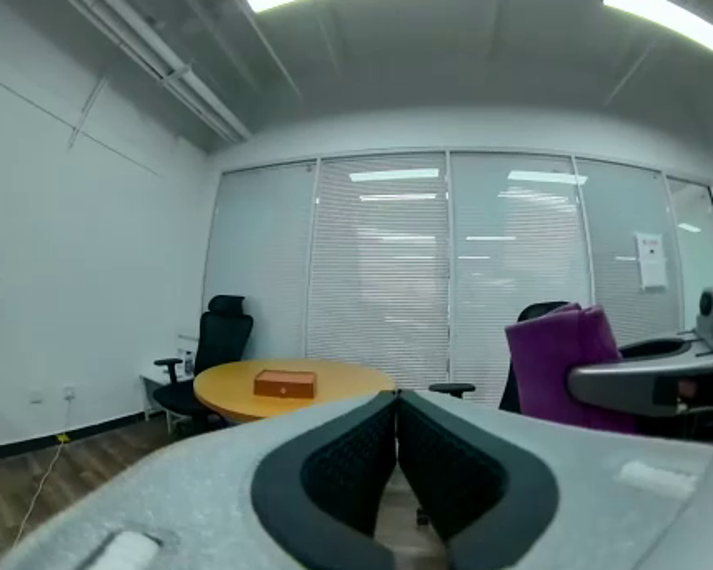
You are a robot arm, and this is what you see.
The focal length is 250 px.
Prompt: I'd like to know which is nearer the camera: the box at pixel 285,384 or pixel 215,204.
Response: The box at pixel 285,384

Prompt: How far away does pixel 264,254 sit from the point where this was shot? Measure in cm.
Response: 223 cm

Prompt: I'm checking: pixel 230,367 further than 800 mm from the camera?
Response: Yep

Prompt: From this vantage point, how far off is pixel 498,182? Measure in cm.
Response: 174 cm

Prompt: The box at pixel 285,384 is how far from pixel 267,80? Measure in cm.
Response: 319 cm

